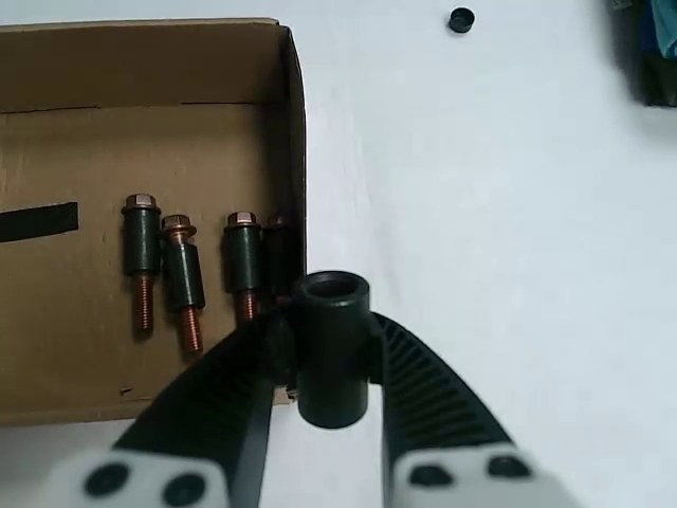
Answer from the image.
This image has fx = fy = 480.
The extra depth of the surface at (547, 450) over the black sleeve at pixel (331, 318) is 0.121m.
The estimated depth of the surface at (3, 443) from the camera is 0.237m.
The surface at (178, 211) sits 0.270m from the camera.
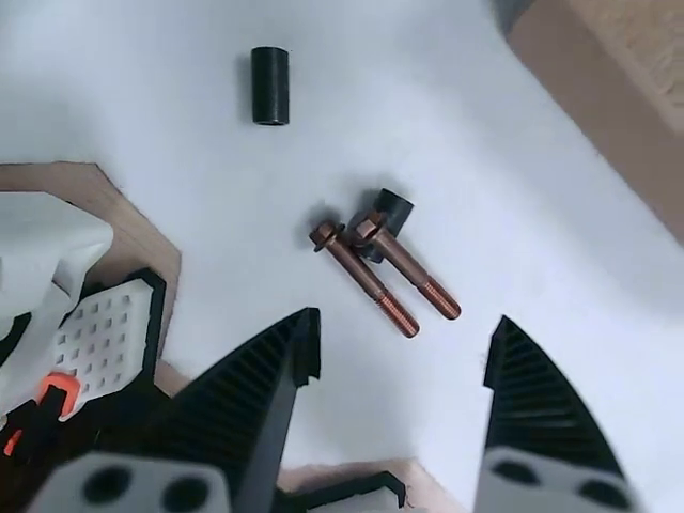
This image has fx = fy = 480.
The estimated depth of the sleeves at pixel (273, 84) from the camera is 0.218m.
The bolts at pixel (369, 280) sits 0.230m from the camera.
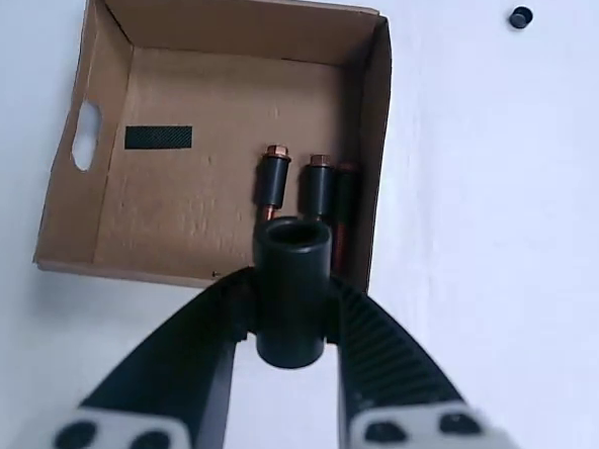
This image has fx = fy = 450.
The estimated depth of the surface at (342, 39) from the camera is 0.305m.
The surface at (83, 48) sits 0.288m from the camera.
